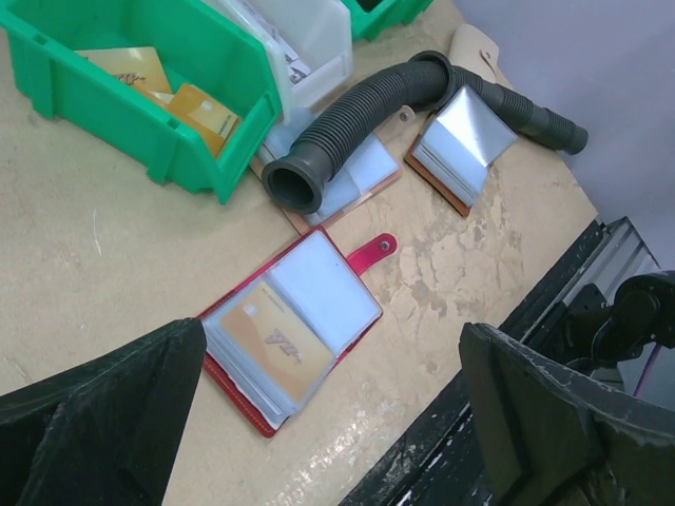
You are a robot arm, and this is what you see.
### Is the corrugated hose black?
Yes, the corrugated hose is black.

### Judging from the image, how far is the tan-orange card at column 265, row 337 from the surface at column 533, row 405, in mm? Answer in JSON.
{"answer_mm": 277}

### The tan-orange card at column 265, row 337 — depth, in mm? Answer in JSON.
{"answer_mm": 349}

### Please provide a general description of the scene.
The photo shows a worn, tan work surface holding plastic bins, open card holders with clear sleeves, and a black corrugated hose. Some gold-coloured cards lie in a bin, and another rests in one of the card holders. Two dark gripper fingers extend into view from the lower part of the image.

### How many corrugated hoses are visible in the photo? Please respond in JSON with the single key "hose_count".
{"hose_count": 1}

